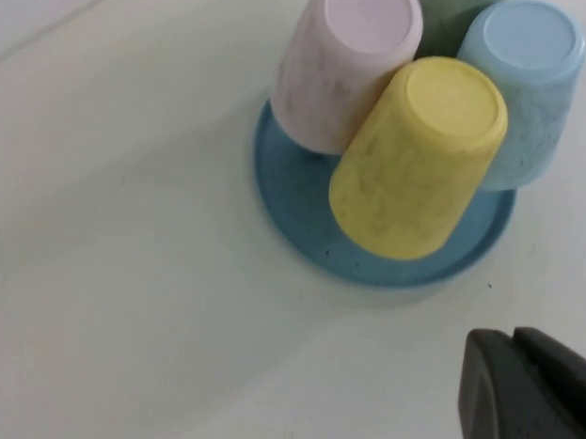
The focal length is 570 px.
**Question:** For the point at 449,204 and the point at 179,346, which is farther from the camera?
A: the point at 179,346
B: the point at 449,204
**Answer:** A

**Question:** For the point at 140,264 and the point at 394,156, which is farther from the camera?
A: the point at 394,156
B: the point at 140,264
**Answer:** B

**Question:** For the point at 372,61 and the point at 152,165, which is farther from the camera?
A: the point at 372,61
B: the point at 152,165
**Answer:** B

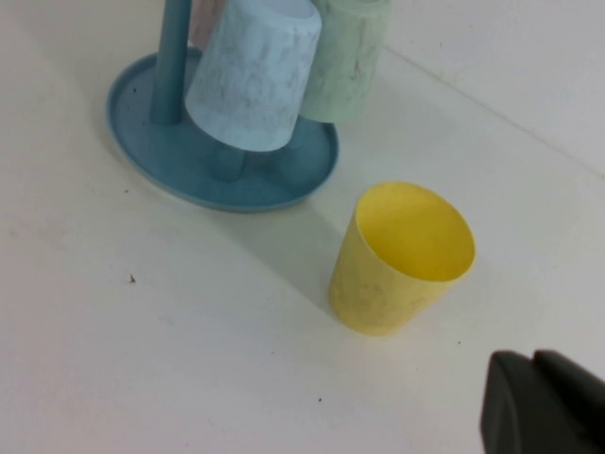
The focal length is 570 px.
**Question:** For the point at 223,344 and the point at 75,428, which is farther from the camera?
A: the point at 75,428
B: the point at 223,344
**Answer:** B

**Question:** For the point at 57,213 and the point at 592,330, which is farther from the camera?
A: the point at 57,213
B: the point at 592,330
**Answer:** B

**Question:** For the point at 601,136 and the point at 165,137, which is farther from the camera?
A: the point at 165,137
B: the point at 601,136
**Answer:** B

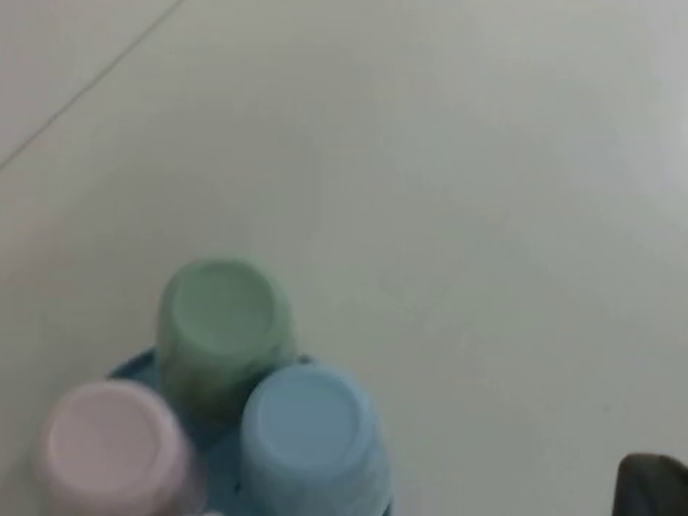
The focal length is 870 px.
**Question:** For the point at 466,6 and the point at 258,220, which is farther from the camera?
A: the point at 258,220
B: the point at 466,6
**Answer:** B

**Question:** For the point at 330,464 and the point at 552,185, which is farther from the camera?
A: the point at 330,464
B: the point at 552,185
**Answer:** B

